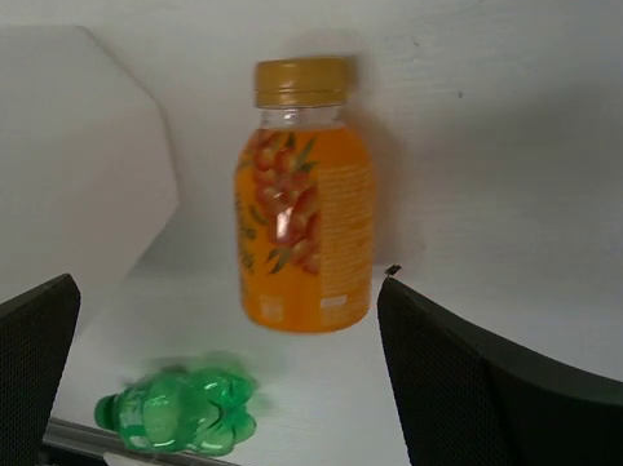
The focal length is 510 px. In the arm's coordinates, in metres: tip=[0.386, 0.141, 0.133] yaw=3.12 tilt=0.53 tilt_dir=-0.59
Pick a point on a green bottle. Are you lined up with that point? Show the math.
Green bottle: at (177, 409)
Going straight down, the gripper lands at: (313, 180)
Offset right in the image ≈ -0.090 m
Offset up in the image ≈ -0.218 m
Image right, in the arm's axes = (cos(yaw), sin(yaw)) = (cos(3.12), sin(3.12)) = (-1.000, 0.022)
Image up, in the arm's axes = (-sin(yaw), cos(yaw)) = (-0.022, -1.000)
Move = offset right × image right + offset up × image up = -0.090 × (-1.000, 0.022) + (-0.218) × (-0.022, -1.000) = (0.095, 0.216) m
Target = tip + move = (0.386, 0.141) + (0.095, 0.216) = (0.481, 0.357) m
Length of the move = √(0.095² + 0.216²) = 0.236 m
Lined up (within 0.02 m)? 0.236 ≥ 0.02, so no
